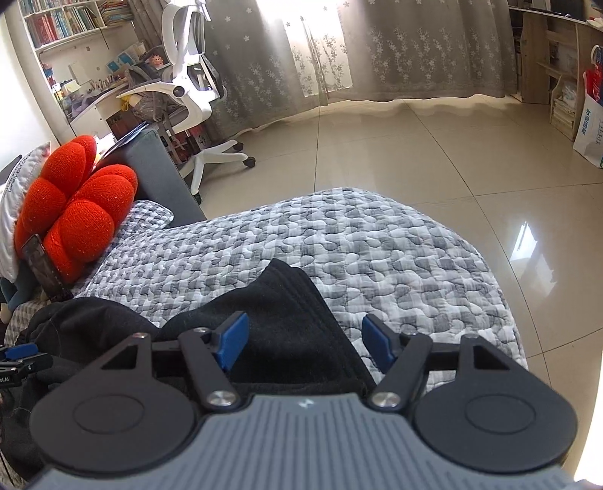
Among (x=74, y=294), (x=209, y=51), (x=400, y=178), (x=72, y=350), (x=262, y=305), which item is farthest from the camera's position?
(x=209, y=51)

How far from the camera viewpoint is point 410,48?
1.27 metres

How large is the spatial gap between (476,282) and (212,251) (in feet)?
1.11

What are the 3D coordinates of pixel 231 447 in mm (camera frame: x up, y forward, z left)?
(-38, 43, 14)

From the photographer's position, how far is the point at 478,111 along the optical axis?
4.300 feet

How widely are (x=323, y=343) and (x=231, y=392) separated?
0.520 ft

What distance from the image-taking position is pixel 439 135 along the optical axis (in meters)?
1.21

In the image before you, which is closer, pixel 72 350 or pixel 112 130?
pixel 72 350

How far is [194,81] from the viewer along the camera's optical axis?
3.439ft

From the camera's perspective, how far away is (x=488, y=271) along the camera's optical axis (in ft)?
0.88

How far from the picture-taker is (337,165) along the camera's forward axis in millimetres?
1234

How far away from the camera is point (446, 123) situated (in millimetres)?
1274

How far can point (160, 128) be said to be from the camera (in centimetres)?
110.6

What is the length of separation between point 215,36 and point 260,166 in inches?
38.65

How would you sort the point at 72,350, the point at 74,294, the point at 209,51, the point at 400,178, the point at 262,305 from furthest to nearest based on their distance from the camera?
the point at 209,51 → the point at 400,178 → the point at 74,294 → the point at 72,350 → the point at 262,305

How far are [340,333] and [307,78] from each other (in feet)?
5.92

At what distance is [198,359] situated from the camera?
0.08 metres

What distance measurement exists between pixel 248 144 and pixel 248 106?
29.7 centimetres

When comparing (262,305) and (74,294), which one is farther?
(74,294)

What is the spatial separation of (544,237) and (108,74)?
98.40 inches

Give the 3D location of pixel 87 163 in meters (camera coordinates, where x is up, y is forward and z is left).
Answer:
(0.221, 0.532, 0.551)

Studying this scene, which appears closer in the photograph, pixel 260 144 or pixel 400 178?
pixel 400 178

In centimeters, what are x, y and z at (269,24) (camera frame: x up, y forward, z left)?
(138.5, 130.1, 21.1)
